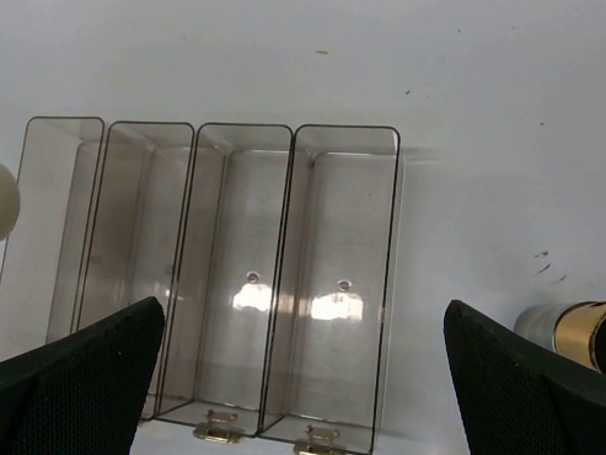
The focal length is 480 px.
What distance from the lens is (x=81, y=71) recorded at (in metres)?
0.492

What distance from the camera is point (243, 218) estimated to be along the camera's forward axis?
1.389 feet

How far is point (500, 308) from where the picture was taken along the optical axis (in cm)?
36.1

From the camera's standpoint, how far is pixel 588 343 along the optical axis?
0.637 ft

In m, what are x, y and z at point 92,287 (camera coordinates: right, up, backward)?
(-0.193, -0.055, -0.447)

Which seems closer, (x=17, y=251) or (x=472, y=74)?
(x=472, y=74)

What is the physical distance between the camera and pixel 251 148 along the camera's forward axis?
43.0cm

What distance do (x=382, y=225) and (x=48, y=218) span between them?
32.0cm

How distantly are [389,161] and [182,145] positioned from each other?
0.188 meters

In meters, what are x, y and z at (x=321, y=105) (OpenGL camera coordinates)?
(0.016, 0.106, -0.424)

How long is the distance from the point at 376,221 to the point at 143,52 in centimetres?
28.4

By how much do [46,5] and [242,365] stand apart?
0.426 metres

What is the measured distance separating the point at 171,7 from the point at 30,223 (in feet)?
0.821

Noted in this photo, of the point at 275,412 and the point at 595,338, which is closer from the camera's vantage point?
the point at 595,338

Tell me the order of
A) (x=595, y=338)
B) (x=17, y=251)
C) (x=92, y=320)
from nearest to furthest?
1. (x=595, y=338)
2. (x=92, y=320)
3. (x=17, y=251)

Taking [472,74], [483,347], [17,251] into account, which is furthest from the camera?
[17,251]

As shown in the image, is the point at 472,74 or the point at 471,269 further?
the point at 472,74

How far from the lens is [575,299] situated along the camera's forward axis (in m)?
0.349

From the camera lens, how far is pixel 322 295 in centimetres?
39.5

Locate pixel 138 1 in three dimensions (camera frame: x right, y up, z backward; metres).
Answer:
(-0.163, 0.223, -0.491)

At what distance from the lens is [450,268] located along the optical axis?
375 mm

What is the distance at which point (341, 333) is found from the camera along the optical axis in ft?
1.268

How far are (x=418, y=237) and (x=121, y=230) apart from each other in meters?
0.269
